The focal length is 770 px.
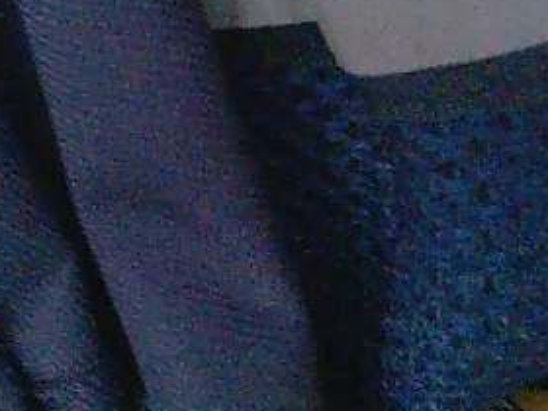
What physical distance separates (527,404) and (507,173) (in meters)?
0.03

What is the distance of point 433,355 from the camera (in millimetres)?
88

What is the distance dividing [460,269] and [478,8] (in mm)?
27

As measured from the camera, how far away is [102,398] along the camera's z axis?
4.13 inches

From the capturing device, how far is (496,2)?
0.07 m

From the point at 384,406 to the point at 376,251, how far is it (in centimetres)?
2.0

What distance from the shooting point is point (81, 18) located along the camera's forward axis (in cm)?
7.9

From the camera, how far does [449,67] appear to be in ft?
0.25

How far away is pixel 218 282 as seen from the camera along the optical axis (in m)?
0.09

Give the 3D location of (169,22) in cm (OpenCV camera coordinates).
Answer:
(-1.1, -1.9, 8.0)

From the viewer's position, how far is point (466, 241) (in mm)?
83

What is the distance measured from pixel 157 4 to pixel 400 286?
42 millimetres

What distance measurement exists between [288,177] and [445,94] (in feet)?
0.08

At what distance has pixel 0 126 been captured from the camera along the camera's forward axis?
95 mm

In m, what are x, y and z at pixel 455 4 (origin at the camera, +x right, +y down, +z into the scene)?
(0.017, -0.019, 0.073)

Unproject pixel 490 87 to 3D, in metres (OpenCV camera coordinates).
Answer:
(0.021, -0.012, 0.076)

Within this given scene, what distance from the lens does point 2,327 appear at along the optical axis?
0.339 feet
